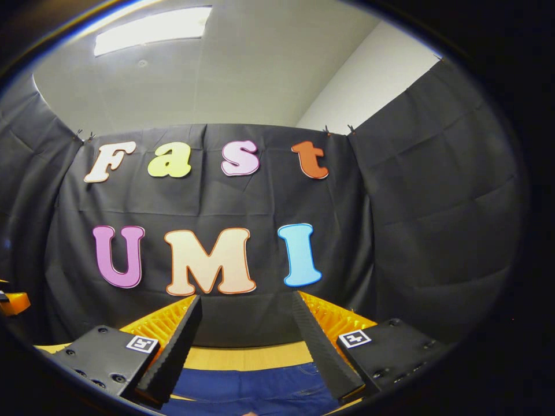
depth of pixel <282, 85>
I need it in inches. The depth is 61.7 in.
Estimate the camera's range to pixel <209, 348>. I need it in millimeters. It's about 510 mm away.
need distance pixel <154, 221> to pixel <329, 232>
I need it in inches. Close to 29.8 in.
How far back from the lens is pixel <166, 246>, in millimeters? It's roughly 593 mm from the lens.
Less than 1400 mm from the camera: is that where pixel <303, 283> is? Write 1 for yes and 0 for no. 1
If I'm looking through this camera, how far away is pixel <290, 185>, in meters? It's about 0.849 m away.
